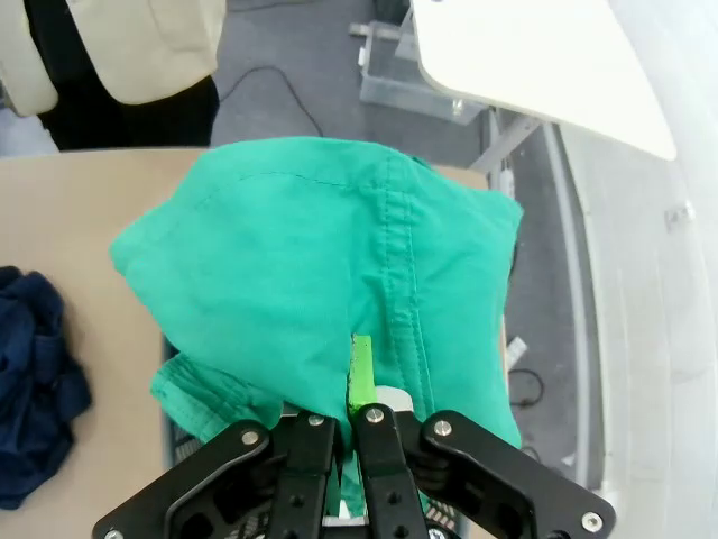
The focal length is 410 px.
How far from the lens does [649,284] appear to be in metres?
1.20

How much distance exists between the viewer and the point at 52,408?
299mm

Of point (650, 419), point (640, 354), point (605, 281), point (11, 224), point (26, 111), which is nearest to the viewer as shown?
point (11, 224)

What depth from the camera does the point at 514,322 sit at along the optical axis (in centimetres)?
145.0

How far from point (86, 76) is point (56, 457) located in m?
0.50

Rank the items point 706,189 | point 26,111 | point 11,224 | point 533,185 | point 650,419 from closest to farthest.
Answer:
point 11,224, point 26,111, point 706,189, point 650,419, point 533,185

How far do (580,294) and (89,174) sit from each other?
1.68 m

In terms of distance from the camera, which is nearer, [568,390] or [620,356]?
[620,356]

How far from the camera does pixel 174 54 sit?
49.2 centimetres

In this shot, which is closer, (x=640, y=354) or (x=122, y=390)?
(x=122, y=390)

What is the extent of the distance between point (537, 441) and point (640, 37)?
1633 millimetres

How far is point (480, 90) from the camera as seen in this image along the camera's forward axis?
550 mm

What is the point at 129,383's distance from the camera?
1.173 ft

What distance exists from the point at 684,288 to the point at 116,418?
147.7 cm

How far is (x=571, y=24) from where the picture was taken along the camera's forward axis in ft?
2.23

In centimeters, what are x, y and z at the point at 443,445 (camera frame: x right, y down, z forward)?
(2.1, 4.1, 9.3)

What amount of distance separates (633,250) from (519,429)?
0.79 meters

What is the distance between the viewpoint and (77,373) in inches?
12.86

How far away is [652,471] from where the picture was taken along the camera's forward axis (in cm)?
104.2

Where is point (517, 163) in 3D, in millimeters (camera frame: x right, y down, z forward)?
(689, -505, 1641)

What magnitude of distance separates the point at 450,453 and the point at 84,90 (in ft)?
2.17

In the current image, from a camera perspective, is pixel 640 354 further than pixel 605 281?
No

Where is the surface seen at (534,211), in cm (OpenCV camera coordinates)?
(73.5, -28.5, 159.4)
